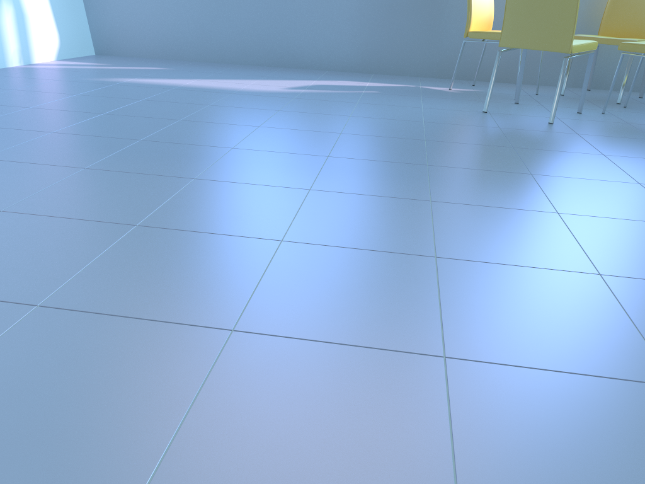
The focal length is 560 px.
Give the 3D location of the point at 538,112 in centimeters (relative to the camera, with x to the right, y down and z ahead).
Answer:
(118, -71, 306)

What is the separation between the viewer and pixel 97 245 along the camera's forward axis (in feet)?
4.01

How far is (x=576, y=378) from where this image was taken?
866 millimetres

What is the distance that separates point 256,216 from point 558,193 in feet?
3.13

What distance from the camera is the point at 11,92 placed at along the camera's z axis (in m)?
2.82

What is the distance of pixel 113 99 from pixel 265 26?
1.85 metres

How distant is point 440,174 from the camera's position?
186cm

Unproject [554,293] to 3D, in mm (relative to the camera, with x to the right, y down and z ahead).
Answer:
(465, 104, 1119)

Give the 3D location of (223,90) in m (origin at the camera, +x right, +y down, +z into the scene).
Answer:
(-0.57, -0.87, 3.22)

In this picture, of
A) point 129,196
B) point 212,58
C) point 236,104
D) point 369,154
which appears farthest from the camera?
point 212,58

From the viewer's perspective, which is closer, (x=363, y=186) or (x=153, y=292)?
(x=153, y=292)

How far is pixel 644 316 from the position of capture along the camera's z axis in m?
1.05

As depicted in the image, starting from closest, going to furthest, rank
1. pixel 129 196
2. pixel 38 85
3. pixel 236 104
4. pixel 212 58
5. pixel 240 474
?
pixel 240 474 → pixel 129 196 → pixel 236 104 → pixel 38 85 → pixel 212 58

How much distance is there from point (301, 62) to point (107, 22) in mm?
1586

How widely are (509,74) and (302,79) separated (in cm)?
156

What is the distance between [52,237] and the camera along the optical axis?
1.25 metres

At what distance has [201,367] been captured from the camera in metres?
0.84

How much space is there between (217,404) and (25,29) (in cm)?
388

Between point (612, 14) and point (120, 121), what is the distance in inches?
129

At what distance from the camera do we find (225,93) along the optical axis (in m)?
3.13

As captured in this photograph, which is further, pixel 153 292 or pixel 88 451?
pixel 153 292

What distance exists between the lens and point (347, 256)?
1231 mm

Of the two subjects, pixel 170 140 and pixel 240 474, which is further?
pixel 170 140
